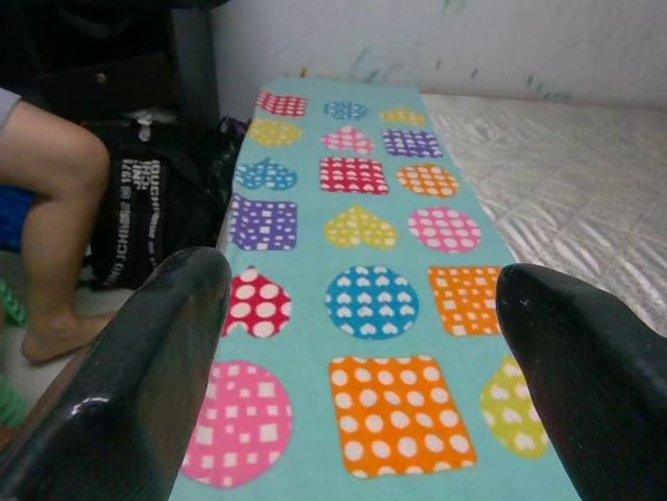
* **real distance the surface at (563, 151) to the surface at (16, 146) (m):** 1.18
* **the surface at (33, 245) distance from lens (m):** 0.81
* **the surface at (16, 146) depth (m):** 0.71
* **which nearer the surface at (563, 151) vs the surface at (460, 475):** surface at (460, 475)
* **the surface at (155, 344) camera distance (m):** 0.06
* **the surface at (127, 244) depth value (m):** 1.04
